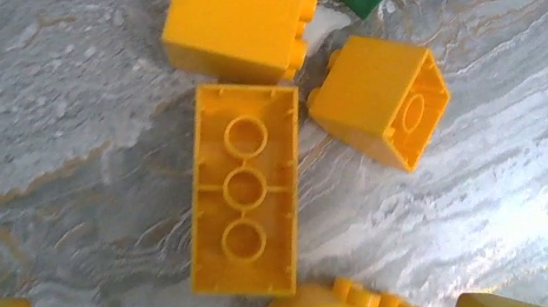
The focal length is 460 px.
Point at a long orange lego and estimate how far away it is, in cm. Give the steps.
Location: (244, 186)
Opposite edges: (242, 295), (247, 86)
Span in the image = sqrt((247 - 242)^2 + (295 - 86)^2) = 209 px
True span: about 6.3 cm
Depth = focal length * true span / span in the image = 460 * 6.3 / 209 = 13.9 cm
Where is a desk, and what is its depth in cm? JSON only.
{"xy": [28, 101], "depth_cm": 16.3}
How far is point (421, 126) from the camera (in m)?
0.160
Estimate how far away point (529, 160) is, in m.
0.170
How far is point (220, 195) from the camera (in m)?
0.146
